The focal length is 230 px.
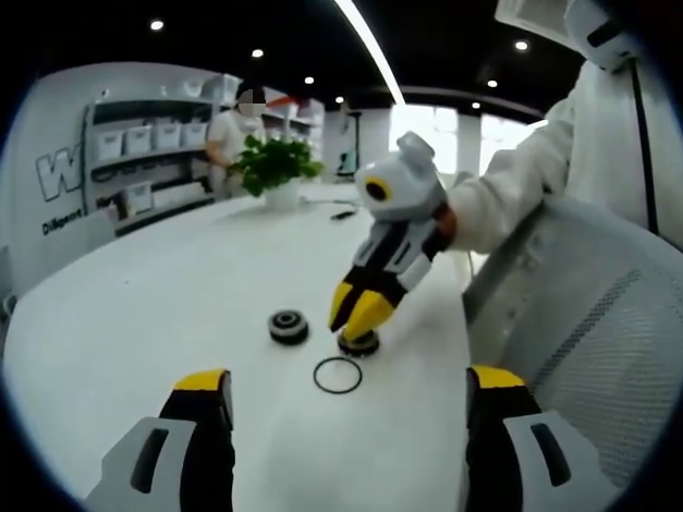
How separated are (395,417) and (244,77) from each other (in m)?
4.10

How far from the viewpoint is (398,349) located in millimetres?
219

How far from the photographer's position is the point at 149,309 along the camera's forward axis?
254 mm

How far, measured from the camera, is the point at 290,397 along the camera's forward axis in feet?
0.54

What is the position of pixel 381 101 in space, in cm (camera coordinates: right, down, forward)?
(91.4, -358.5, 445.9)

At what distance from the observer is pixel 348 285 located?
0.22 meters

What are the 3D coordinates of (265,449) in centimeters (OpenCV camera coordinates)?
(-5.5, 13.7, 11.5)

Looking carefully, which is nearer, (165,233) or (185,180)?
(165,233)

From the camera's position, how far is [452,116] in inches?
158.74

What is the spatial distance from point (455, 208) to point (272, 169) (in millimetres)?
689

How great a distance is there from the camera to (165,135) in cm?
143.8

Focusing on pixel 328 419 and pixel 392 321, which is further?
pixel 392 321

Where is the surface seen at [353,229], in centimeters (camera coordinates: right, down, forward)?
(3.2, -7.1, 61.5)

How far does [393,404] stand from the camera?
157 millimetres

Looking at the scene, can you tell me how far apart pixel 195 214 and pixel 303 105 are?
3.77 m

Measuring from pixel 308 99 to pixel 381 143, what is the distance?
1920 mm

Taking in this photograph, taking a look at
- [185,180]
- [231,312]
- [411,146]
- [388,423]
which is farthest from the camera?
[185,180]

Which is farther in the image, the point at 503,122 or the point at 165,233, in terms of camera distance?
the point at 503,122

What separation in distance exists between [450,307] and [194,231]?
0.73 metres

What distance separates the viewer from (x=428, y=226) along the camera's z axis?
20.0 cm

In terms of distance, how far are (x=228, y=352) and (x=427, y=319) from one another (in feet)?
0.76

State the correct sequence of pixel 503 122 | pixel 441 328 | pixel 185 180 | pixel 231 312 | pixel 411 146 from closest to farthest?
pixel 411 146, pixel 441 328, pixel 231 312, pixel 185 180, pixel 503 122

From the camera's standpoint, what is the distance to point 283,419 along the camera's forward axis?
0.14m
